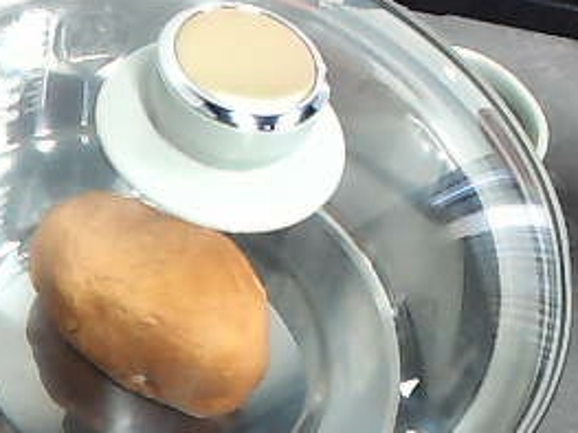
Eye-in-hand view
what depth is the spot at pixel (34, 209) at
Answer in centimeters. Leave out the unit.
39.1

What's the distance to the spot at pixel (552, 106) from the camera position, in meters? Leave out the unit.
0.600

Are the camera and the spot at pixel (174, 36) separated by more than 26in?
No.

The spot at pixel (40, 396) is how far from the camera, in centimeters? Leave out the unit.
36.4

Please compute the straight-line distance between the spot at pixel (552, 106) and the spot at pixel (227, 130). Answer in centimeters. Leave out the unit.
38.8

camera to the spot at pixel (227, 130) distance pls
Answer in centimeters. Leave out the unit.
25.6

